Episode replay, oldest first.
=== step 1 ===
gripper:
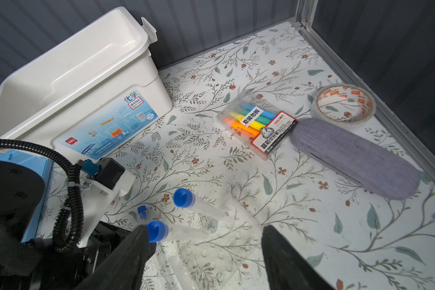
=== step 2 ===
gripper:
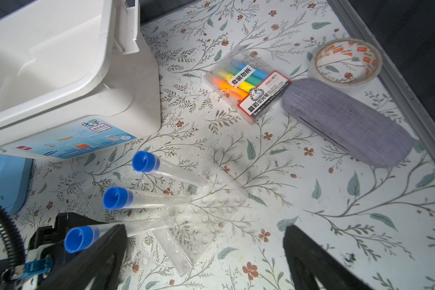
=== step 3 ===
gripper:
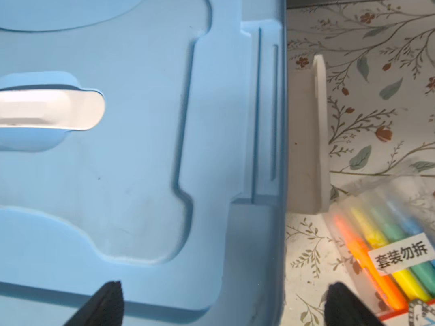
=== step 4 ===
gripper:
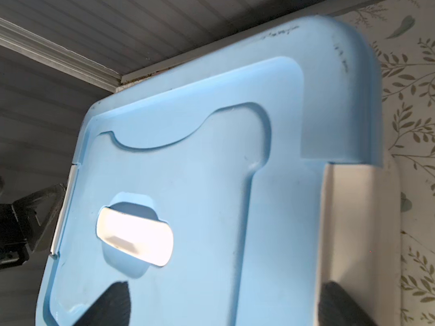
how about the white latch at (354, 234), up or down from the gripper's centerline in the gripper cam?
up
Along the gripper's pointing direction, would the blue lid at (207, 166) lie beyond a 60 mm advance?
Yes.
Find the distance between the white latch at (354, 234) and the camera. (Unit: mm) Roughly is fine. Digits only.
98
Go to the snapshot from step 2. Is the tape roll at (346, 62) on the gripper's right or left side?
right
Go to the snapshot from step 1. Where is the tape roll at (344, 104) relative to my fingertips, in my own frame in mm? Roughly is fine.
271 to the right, 6 up, 244 forward
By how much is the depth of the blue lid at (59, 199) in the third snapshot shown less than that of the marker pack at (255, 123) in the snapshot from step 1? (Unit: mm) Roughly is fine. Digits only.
175
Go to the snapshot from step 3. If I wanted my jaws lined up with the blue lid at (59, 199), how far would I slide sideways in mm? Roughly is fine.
90 to the left
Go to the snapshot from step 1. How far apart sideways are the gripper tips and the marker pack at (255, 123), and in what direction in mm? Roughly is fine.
105 to the right
